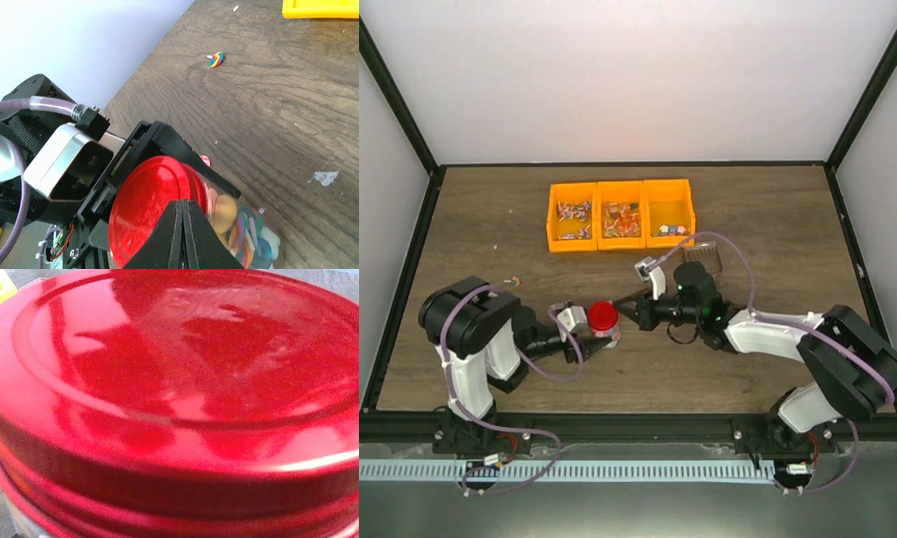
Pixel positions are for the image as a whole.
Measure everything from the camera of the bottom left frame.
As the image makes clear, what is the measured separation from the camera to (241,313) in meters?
0.068

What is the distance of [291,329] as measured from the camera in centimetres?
6.5

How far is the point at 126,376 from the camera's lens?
5.0cm

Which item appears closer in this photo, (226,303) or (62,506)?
(62,506)

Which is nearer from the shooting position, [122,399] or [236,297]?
[122,399]

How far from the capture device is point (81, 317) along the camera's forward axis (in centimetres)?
6.3

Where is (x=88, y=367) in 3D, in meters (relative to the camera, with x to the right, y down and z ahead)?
(-0.013, -0.005, 0.051)

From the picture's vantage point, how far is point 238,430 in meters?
0.043

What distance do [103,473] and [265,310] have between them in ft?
0.157

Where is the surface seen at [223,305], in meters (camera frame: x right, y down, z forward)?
(0.009, -0.020, 0.071)

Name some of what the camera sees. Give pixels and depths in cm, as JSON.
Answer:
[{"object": "red lid", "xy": [194, 366], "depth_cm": 5.4}]

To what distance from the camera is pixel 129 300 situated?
6.9 centimetres

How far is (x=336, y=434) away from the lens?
0.144ft

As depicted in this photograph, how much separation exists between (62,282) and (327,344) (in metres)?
0.054

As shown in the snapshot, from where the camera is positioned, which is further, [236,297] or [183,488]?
[236,297]

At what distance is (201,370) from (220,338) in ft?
0.035

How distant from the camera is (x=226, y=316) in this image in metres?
0.067

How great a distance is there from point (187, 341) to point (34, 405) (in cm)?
2.8
